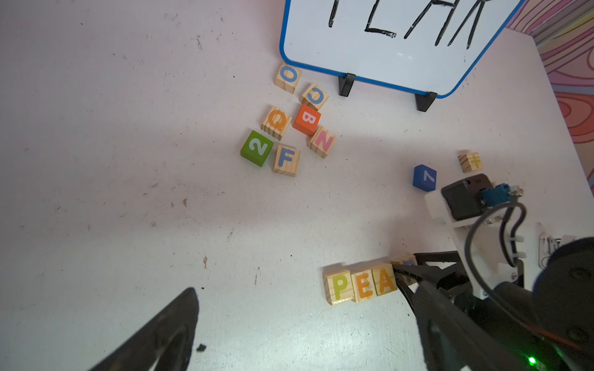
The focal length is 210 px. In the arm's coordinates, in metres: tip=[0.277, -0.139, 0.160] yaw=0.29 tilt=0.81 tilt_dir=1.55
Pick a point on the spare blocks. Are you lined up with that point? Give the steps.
Spare blocks: pixel (276, 120)
Going straight down, the gripper lands at: (256, 270)
Gap right in the picture ≈ 0.013 m
Gap up in the picture ≈ 0.169 m
Picture right, in the arm's axes = (cos(yaw), sin(yaw)) = (cos(0.29), sin(0.29)) = (0.958, 0.286)
Picture up, in the arm's axes = (-sin(yaw), cos(yaw)) = (-0.286, 0.958)
Move = gap right × picture right + gap up × picture up = 0.013 × (0.958, 0.286) + 0.169 × (-0.286, 0.958) = (-0.036, 0.166) m
Goal = tip + move = (0.277, -0.139) + (-0.036, 0.166) = (0.241, 0.027) m
Length of the move = √((-0.036)² + 0.166²) = 0.170 m
Lined up (within 0.02 m)? 0.170 ≥ 0.02, so no
